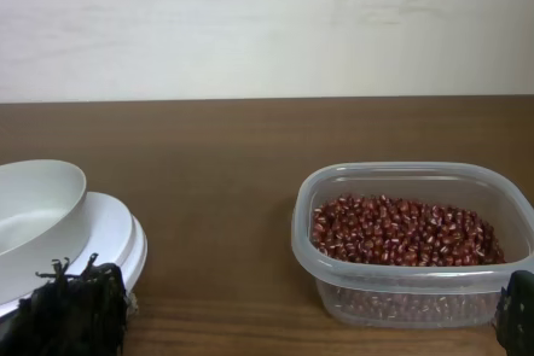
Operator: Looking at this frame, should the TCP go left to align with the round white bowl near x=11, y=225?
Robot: yes
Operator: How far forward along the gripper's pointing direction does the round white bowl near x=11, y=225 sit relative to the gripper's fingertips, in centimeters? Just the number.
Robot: 18.1
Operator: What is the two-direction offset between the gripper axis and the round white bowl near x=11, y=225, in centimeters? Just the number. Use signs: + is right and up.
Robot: -24.6, -11.6
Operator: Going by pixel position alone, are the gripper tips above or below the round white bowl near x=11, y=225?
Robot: below
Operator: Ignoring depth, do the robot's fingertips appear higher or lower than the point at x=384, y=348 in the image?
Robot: higher
